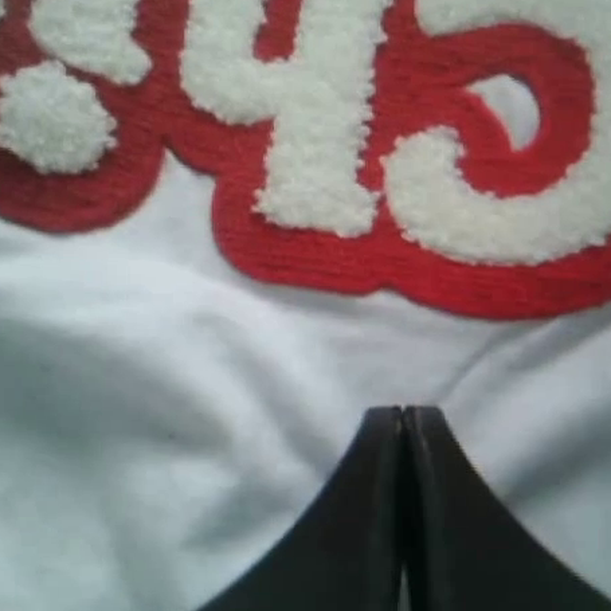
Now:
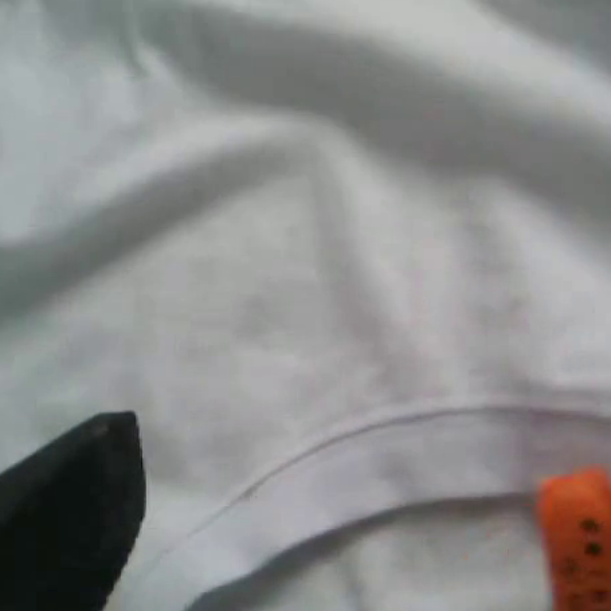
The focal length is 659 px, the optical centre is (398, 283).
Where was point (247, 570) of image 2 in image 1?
out of view
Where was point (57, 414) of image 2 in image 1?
out of view
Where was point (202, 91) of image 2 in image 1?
out of view
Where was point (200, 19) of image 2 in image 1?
out of view
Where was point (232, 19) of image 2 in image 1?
out of view
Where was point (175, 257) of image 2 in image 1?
out of view
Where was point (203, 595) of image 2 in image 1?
out of view
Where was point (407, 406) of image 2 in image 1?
out of view
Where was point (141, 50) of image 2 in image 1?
out of view
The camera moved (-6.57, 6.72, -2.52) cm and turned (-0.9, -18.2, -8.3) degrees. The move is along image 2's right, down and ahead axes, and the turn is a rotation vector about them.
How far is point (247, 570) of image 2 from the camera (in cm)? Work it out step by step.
Match in image 1: out of view, so can't triangulate
Estimated depth ≈ 16.3 cm
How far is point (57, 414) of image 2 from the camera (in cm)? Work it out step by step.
Match in image 1: out of view, so can't triangulate
Estimated depth ≈ 18.3 cm
